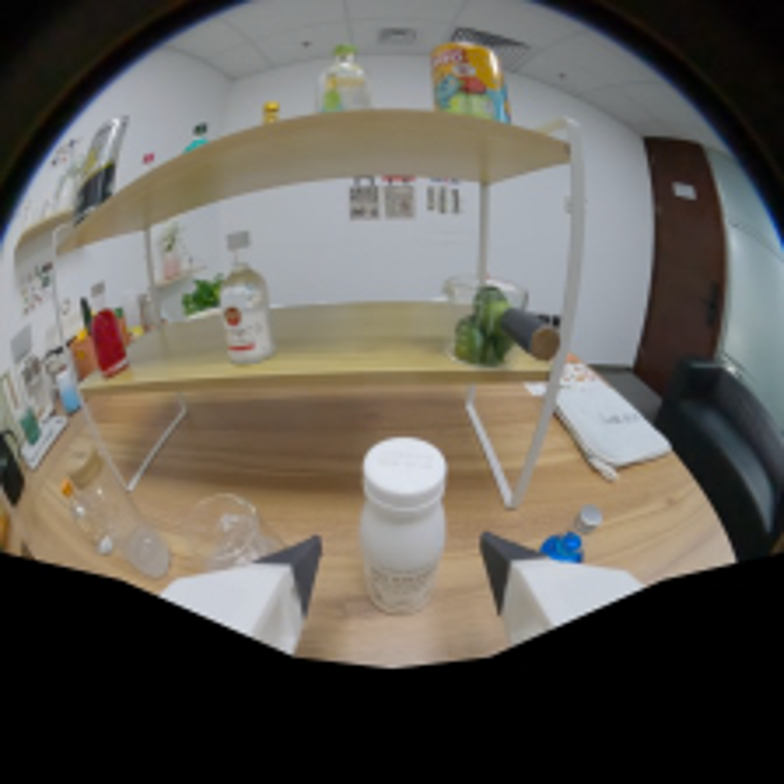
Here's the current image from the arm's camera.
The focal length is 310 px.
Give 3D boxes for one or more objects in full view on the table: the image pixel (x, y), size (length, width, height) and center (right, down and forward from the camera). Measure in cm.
white plastic bottle: [404, 477], [4.3, 4.1, 15.0], [0.6, 10.1, 17.1] cm

